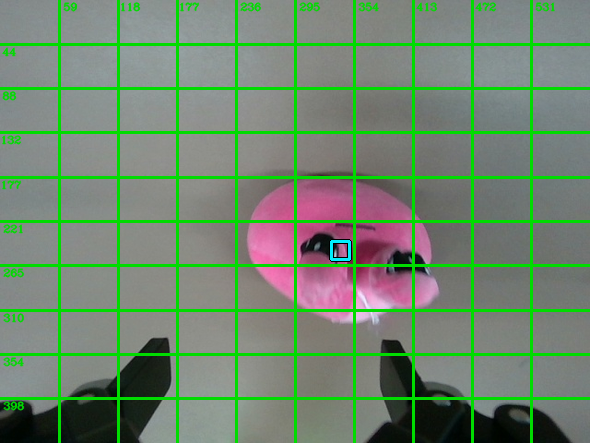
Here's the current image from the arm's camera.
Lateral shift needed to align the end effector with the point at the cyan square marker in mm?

44 mm to the right

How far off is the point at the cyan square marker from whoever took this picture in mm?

Approx. 283 mm

